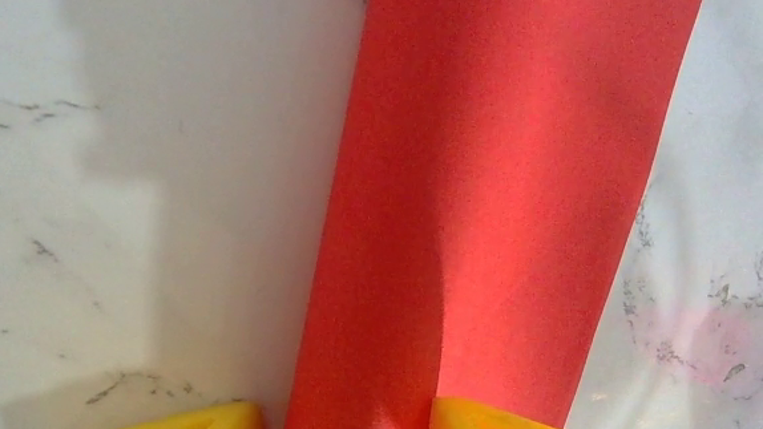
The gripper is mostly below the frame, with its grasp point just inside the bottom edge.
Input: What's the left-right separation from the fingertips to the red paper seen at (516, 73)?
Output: Right by 30 mm.
